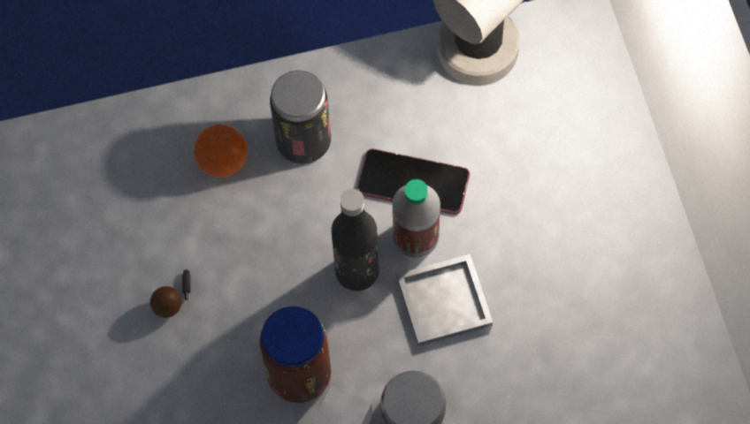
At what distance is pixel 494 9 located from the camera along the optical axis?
2375mm

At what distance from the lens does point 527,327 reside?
2370mm

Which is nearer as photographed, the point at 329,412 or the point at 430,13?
the point at 329,412

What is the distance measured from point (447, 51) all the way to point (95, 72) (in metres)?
0.97

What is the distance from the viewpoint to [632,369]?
2343 mm

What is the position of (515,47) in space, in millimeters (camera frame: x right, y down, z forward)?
(200, -235, 2510)

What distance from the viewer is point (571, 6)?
2.58 m

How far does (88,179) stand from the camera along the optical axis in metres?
2.47

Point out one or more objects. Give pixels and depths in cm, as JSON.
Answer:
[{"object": "phone", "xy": [402, 169], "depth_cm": 246.3}, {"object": "bottle", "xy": [355, 243], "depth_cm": 226.1}]

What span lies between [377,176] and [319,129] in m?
0.12

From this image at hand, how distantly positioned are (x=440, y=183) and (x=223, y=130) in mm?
310

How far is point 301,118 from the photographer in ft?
7.73

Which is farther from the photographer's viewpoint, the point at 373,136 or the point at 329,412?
the point at 373,136

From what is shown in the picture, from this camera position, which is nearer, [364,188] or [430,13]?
[364,188]

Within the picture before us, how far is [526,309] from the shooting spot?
2.38m

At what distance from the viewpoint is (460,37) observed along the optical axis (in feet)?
7.99

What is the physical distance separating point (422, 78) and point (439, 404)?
50.4 centimetres

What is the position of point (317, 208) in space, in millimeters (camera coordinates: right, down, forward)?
(-80, -6, 2450)
